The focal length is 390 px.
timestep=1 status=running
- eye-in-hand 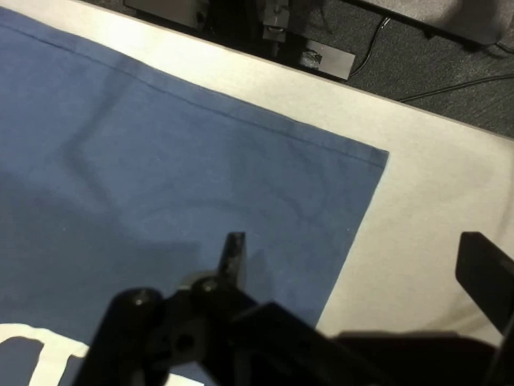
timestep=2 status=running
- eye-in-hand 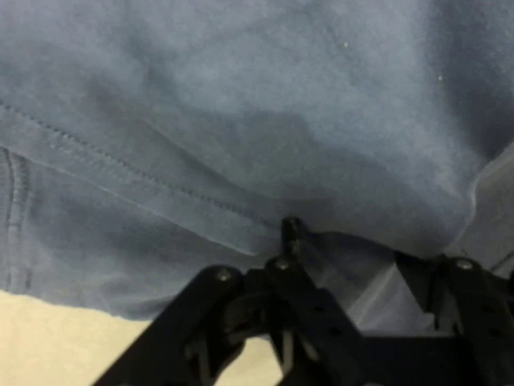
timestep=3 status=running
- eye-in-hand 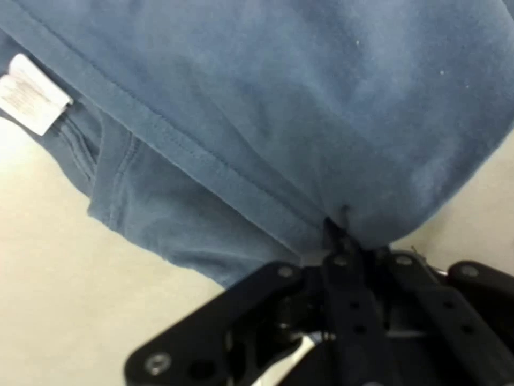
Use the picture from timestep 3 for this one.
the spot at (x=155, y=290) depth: 31 cm.
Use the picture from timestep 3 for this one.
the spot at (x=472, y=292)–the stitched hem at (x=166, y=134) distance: 13 cm.
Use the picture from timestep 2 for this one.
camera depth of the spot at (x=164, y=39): 12 cm.
